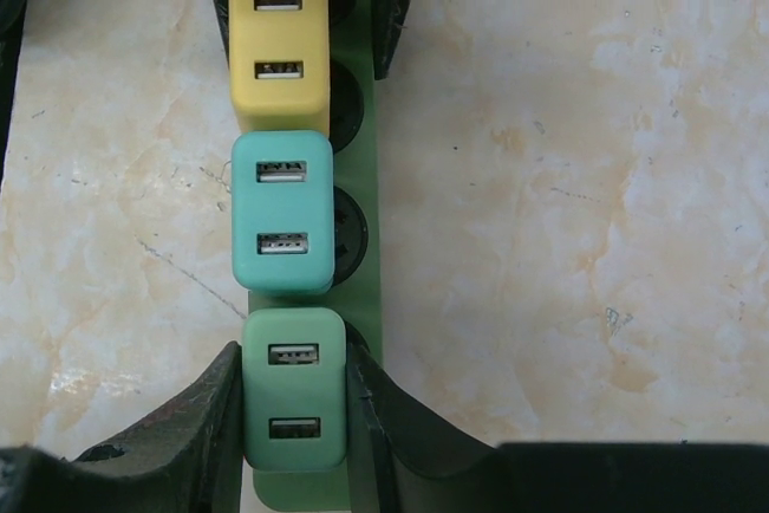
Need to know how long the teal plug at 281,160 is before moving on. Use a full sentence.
The longest measurement of the teal plug at 281,160 is around 0.040 m.
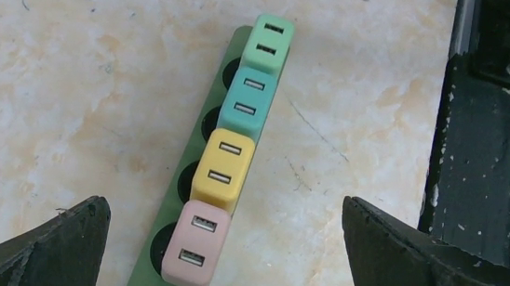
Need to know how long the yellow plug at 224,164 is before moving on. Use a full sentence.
The longest measurement of the yellow plug at 224,164 is around 0.042 m.
